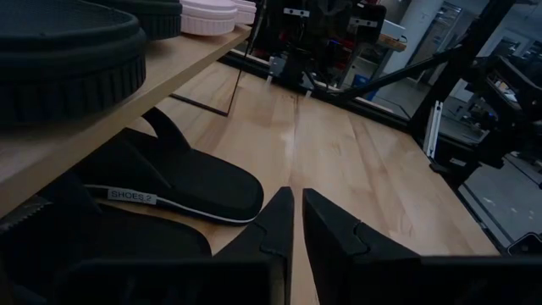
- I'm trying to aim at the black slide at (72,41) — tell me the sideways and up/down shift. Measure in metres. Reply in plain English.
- Approximately 0.065 metres left and 0.059 metres up.
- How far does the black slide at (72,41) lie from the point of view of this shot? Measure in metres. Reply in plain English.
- Estimated at 0.074 metres.
